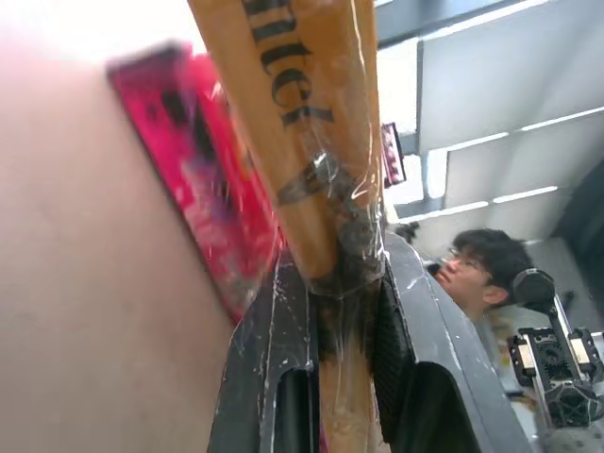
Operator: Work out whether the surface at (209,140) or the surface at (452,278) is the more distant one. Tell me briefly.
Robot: The surface at (452,278) is deeper.
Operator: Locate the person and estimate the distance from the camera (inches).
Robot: (478,275), 37 inches
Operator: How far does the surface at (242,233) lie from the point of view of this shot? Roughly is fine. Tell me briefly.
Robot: About 6 inches.
